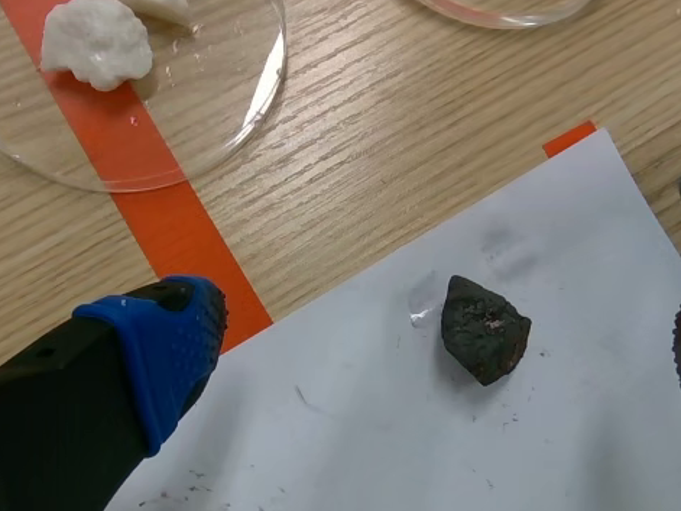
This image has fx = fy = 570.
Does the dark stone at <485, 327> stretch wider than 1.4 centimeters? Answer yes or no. Yes
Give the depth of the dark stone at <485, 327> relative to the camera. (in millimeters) Roughly 141 millimeters
